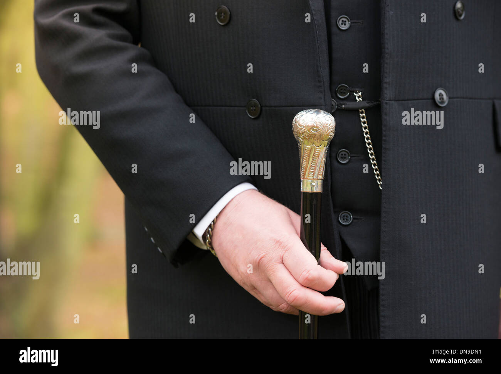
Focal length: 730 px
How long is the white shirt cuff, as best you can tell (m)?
0.078 m
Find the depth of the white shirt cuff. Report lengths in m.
0.731 m
